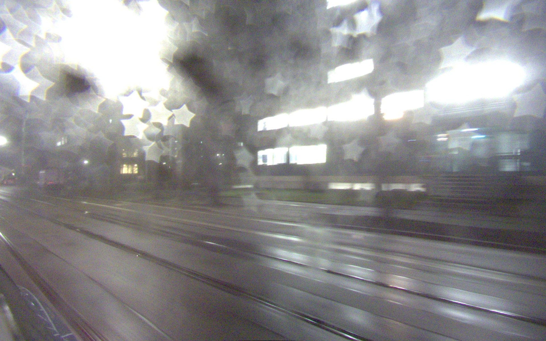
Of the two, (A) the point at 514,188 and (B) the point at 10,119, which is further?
(B) the point at 10,119

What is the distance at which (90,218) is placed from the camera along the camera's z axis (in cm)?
994

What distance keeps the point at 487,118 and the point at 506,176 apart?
3649mm

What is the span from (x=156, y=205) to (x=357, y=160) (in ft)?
48.9

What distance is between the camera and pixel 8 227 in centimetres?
803

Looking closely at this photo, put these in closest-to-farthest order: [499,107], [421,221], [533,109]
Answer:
[421,221] → [533,109] → [499,107]

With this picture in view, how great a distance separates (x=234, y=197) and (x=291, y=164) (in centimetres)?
953

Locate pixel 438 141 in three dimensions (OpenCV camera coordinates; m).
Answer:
(10.77, -1.75, 17.97)

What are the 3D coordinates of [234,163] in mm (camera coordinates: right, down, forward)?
(-4082, -751, 34155)

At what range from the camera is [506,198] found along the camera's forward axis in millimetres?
13048

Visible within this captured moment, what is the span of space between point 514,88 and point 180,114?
58.8 ft

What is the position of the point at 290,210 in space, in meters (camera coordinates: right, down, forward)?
(0.88, 1.65, 11.60)

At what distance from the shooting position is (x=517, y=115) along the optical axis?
14341mm

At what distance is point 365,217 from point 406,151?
12899 millimetres

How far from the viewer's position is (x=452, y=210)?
10.6 metres

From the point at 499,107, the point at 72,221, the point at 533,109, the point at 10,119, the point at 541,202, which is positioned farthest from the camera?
the point at 10,119

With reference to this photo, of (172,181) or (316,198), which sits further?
(172,181)

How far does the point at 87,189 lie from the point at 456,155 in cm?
2791

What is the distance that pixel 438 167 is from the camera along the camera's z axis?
685 inches

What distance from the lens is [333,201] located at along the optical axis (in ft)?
46.7

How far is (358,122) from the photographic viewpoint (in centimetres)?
2180

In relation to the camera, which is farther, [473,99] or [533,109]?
[473,99]

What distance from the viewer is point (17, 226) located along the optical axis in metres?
8.32
